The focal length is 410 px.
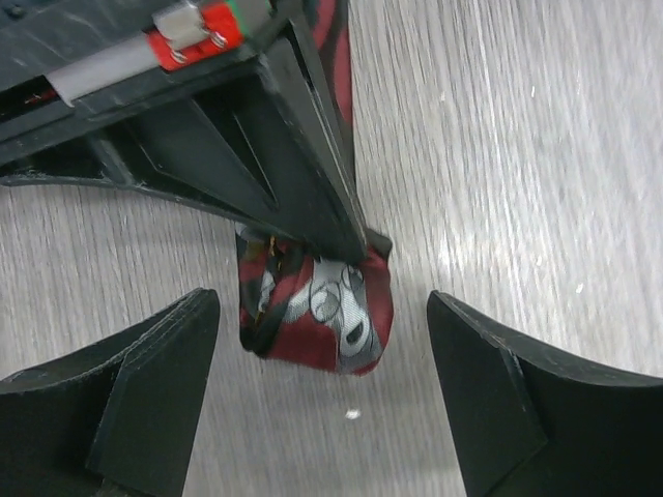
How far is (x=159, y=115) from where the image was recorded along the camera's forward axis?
114mm

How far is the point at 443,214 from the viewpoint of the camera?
16.3 cm

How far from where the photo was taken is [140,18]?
0.079 metres

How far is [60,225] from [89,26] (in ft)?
0.417

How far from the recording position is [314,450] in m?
0.167

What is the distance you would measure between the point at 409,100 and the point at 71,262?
162 millimetres

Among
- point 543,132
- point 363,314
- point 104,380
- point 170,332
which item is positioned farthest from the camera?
point 543,132

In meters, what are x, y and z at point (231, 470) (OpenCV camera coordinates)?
(-0.043, 0.093, 0.171)

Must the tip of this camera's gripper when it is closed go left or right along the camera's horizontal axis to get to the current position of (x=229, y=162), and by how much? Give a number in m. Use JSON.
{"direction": "left", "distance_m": 0.027}

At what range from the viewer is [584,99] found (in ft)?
0.516

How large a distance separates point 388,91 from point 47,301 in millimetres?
175

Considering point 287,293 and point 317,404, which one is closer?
point 287,293

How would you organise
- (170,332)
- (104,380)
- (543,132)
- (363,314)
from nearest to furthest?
1. (104,380)
2. (170,332)
3. (363,314)
4. (543,132)

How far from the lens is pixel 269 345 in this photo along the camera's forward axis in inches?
5.19

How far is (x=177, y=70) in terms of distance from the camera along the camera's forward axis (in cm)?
8.9

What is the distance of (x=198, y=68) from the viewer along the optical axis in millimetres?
88

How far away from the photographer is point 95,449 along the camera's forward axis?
7.0cm

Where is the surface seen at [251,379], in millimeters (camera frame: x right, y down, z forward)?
(-34, 54, 170)

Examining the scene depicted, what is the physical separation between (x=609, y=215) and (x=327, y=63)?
4.91 inches

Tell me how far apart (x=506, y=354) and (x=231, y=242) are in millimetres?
119

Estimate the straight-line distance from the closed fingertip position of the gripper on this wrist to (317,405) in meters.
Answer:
0.049

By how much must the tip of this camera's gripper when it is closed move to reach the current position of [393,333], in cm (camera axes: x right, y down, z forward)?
(2.8, 1.5, 1.5)

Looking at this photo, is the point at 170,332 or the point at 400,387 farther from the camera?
the point at 400,387

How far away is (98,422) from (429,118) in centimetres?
14.8

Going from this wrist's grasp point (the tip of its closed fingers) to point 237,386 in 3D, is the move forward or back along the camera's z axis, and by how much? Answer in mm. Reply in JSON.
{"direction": "forward", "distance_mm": 21}

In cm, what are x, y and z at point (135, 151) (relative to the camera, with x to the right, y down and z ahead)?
(-5.9, -3.0, 12.2)
